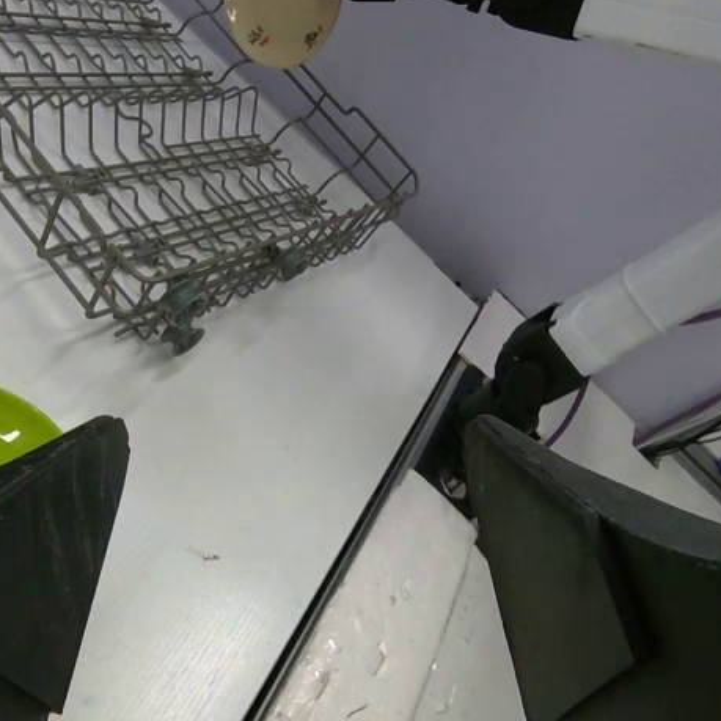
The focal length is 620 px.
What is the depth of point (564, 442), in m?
0.72
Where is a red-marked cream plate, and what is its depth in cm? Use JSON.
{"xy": [280, 13], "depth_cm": 57.7}
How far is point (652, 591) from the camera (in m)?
0.07
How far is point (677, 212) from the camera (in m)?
0.71
